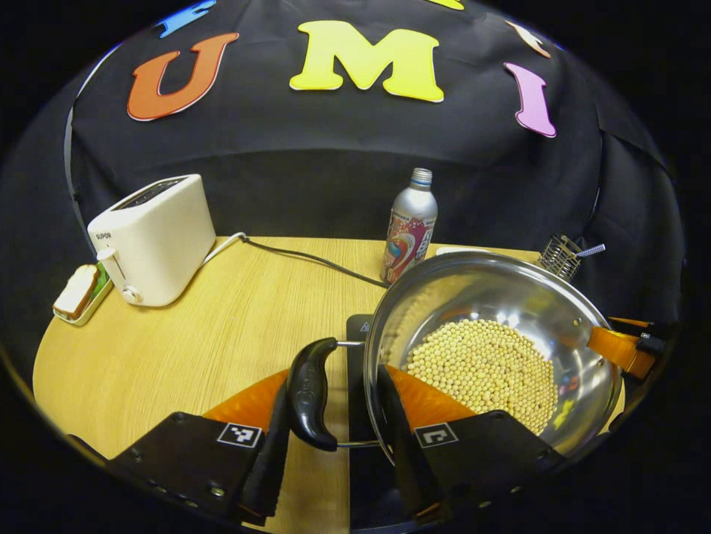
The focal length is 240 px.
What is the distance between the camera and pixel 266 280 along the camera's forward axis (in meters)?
0.336

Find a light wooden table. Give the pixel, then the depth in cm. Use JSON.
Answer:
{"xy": [198, 341], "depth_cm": 22.6}

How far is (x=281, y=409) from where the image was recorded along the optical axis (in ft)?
0.291

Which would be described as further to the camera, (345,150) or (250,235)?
(250,235)

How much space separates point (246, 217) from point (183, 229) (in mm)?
242

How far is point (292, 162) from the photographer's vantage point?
1.539 feet

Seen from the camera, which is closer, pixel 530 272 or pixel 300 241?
pixel 530 272

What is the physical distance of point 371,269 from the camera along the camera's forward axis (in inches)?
14.98

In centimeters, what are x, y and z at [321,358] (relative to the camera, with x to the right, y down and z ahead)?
(-1.9, 5.9, 12.4)

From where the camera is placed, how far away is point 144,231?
0.199m

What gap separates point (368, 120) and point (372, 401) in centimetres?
56.0

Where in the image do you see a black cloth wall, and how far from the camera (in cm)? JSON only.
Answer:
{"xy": [332, 185], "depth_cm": 51.5}

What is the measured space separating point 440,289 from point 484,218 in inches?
18.62

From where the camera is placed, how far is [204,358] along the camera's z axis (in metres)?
0.206

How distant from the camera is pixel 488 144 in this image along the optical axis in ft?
1.506

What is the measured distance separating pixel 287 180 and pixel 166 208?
0.303 metres

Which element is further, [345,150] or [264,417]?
[345,150]

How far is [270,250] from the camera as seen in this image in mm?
405

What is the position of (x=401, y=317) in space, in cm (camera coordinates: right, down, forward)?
(3.7, 4.6, 18.5)
